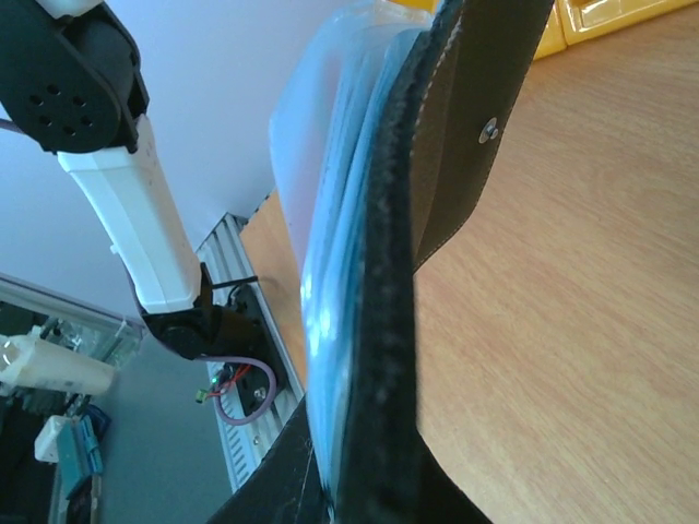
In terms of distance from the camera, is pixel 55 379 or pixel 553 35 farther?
pixel 55 379

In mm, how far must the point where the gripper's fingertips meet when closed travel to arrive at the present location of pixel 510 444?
252

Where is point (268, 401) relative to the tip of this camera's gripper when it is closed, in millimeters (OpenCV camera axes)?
(-86, 121, 372)

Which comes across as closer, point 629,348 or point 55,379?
point 629,348

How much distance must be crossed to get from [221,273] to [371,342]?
68.0 centimetres

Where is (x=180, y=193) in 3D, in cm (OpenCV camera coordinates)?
(-28.7, -11.3, 74.1)

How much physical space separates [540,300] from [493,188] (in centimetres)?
12.6

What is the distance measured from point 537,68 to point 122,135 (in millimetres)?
392

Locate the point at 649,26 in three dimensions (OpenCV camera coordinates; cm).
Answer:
(26.2, -20.1, 36.7)

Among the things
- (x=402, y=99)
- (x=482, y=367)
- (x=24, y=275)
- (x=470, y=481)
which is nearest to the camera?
(x=402, y=99)

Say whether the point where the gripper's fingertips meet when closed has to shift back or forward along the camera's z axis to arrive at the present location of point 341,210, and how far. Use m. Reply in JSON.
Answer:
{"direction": "back", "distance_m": 0.022}

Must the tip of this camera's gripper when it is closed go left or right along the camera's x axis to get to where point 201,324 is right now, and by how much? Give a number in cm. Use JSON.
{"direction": "left", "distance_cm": 15.8}

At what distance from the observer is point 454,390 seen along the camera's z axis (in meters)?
0.345

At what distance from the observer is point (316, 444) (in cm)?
6.6

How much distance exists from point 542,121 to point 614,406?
0.850ft

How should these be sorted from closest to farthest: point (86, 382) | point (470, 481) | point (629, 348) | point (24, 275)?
point (629, 348)
point (470, 481)
point (24, 275)
point (86, 382)

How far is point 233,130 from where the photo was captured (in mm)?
716

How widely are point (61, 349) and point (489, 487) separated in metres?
0.746

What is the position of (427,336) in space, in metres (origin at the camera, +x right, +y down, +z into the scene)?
(0.073, 0.070, 0.384)

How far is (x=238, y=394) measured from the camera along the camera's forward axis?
51.3cm

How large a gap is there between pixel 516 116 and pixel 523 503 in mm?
340

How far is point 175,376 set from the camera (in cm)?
66.0

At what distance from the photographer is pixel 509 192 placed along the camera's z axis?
392 millimetres

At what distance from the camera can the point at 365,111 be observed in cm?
8.1

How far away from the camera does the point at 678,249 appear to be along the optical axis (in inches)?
11.04

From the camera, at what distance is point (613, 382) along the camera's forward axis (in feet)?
0.897

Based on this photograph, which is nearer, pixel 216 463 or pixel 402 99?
pixel 402 99
